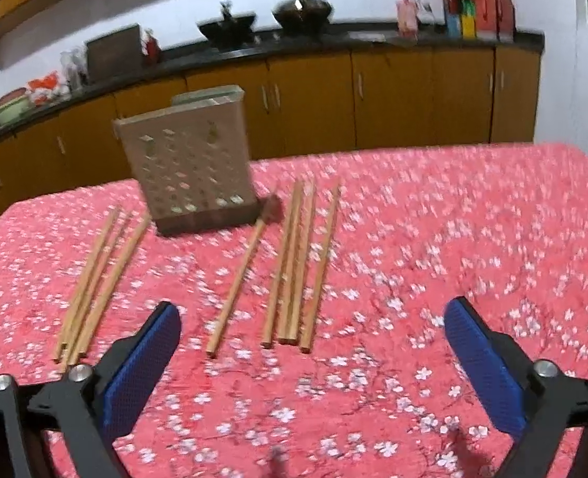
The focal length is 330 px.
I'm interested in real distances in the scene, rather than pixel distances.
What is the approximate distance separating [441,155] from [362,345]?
369mm

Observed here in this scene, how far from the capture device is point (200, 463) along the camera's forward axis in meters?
0.158

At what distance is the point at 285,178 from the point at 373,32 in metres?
1.723

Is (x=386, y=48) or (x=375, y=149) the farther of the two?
(x=375, y=149)

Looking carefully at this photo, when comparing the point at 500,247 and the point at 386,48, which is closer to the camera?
the point at 500,247

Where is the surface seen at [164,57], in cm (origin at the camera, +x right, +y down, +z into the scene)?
(-80.3, -106.6, 162.9)

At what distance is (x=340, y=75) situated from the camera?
4.280 feet

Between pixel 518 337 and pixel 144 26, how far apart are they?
7.152ft

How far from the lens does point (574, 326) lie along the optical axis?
181mm

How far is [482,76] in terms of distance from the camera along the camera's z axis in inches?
51.26

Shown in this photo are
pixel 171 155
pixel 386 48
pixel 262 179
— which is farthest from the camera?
pixel 386 48

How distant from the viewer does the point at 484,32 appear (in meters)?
1.328

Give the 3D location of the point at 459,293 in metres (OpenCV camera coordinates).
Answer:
(0.133, 0.047, 0.238)

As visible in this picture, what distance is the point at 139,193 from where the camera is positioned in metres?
0.462

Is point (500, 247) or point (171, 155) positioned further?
point (171, 155)

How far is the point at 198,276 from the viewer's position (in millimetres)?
298

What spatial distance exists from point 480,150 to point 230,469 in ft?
1.824

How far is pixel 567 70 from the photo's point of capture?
1068 mm

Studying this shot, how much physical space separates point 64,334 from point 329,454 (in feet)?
0.814

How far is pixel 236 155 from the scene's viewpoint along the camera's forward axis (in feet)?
1.045

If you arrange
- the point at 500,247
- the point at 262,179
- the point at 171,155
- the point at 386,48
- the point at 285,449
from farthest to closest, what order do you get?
1. the point at 386,48
2. the point at 262,179
3. the point at 171,155
4. the point at 500,247
5. the point at 285,449

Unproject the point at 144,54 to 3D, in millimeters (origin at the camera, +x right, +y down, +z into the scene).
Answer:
(-935, -1096, 1601)

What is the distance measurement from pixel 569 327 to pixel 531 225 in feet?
0.485
